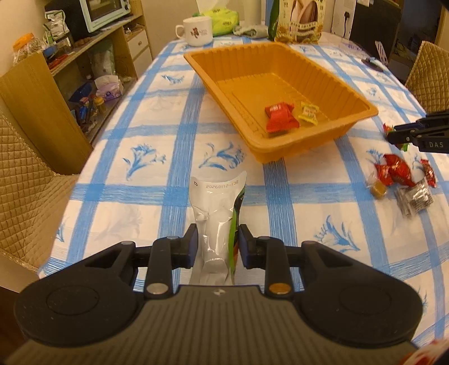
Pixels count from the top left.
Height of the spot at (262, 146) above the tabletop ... 0.07m.
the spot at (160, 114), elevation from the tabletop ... 0.00m.
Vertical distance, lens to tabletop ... 0.20m.
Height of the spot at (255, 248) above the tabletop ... 0.10m.
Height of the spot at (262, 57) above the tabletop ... 0.04m.
